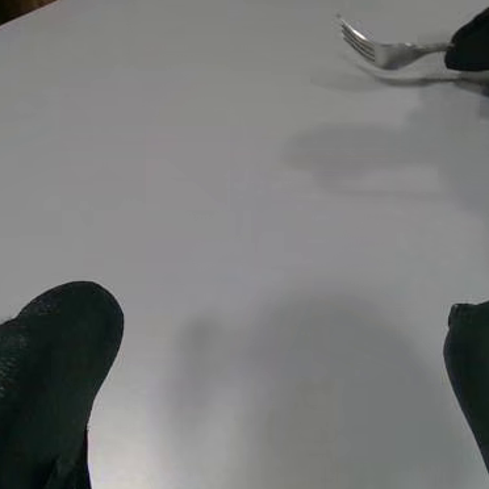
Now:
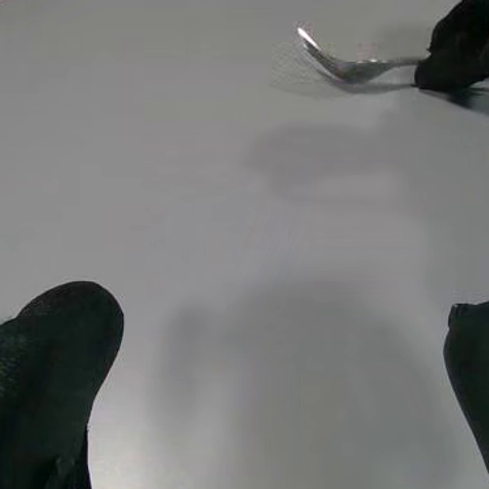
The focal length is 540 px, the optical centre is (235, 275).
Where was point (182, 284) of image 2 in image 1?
[198, 288]
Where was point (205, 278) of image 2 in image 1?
[222, 282]
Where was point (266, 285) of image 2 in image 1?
[283, 291]
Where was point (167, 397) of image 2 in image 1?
[179, 404]
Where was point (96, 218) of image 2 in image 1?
[115, 221]
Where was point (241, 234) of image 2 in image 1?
[259, 238]
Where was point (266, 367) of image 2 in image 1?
[280, 375]
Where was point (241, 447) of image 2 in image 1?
[252, 458]
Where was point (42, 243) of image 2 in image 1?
[62, 246]
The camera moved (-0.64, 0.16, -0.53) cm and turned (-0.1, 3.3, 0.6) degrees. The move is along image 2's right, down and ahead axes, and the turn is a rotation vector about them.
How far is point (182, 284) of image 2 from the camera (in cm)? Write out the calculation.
Same point in image 1: (198, 288)
Lens distortion: small
Corrected for the turn = (198, 288) rotated by (0.1, -3.3, -0.6) degrees = (167, 288)
Parallax in x = 167 - 182 = -15 px
Pixels from centre = 167 - 235 = -68 px
Depth = (focal length * move right - pixels from centre * move ahead) / parallax = (540 * (-0.64) - (-68) * (-0.53)) / (-15) = (-345.6 - 36.04) / (-15) = -381.64 / (-15) = 25.4 cm
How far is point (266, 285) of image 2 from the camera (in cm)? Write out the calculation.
Same point in image 1: (283, 291)
Lens distortion: small
Corrected for the turn = (283, 291) rotated by (0.1, -3.3, -0.6) degrees = (252, 290)
Parallax in x = 252 - 266 = -14 px
Pixels from centre = 252 - 235 = 17 px
Depth = (focal length * move right - pixels from centre * move ahead) / parallax = (540 * (-0.64) - 17 * (-0.53)) / (-14) = (-345.6 - (-9.01)) / (-14) = -336.59 / (-14) = 24.0 cm
